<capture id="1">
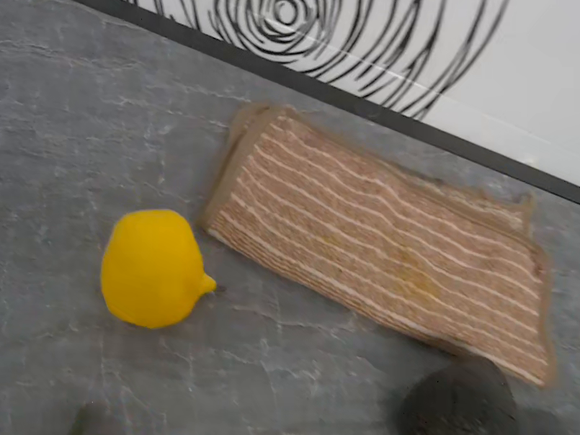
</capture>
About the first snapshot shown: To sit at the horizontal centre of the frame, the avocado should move left.
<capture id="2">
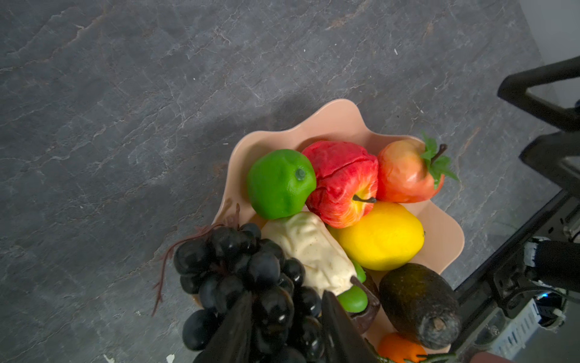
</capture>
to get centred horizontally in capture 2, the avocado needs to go left.
